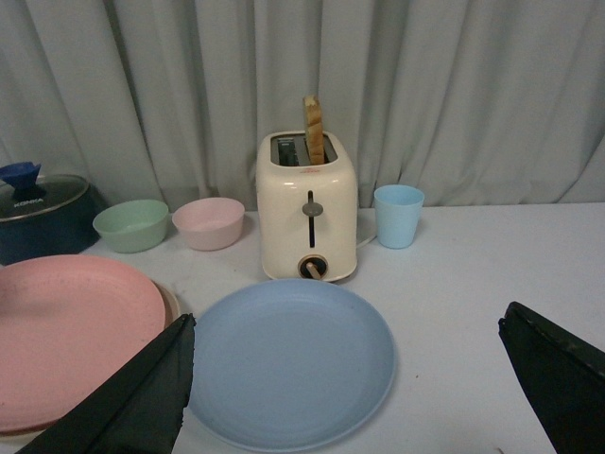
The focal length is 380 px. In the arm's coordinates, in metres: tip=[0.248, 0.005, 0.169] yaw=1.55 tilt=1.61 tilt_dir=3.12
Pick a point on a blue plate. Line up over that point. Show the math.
Blue plate: pixel (295, 354)
Going straight down, the gripper lands: below the picture
Gap right in the picture ≈ -0.025 m
Gap up in the picture ≈ 0.228 m
Picture right, in the arm's axes = (cos(yaw), sin(yaw)) = (cos(1.55), sin(1.55)) = (0.021, 1.000)
Picture up, in the arm's axes = (-sin(yaw), cos(yaw)) = (-1.000, 0.021)
Move = gap right × picture right + gap up × picture up = -0.025 × (0.021, 1.000) + 0.228 × (-1.000, 0.021) = (-0.229, -0.020) m
Goal = tip + move = (0.248, 0.005) + (-0.229, -0.020) = (0.019, -0.015) m
Distance to move = √((-0.229)² + (-0.020)²) = 0.230 m
Already lined up (within 0.02 m)? 0.230 ≥ 0.02, so no
